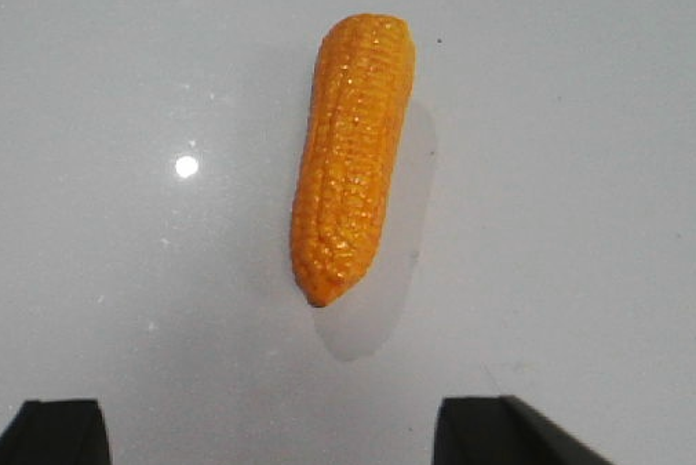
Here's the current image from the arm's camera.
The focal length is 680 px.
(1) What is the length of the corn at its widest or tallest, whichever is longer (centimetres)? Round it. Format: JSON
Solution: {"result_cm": 13}
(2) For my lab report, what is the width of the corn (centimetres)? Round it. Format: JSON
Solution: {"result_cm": 4}
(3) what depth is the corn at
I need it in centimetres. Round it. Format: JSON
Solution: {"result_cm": 29}
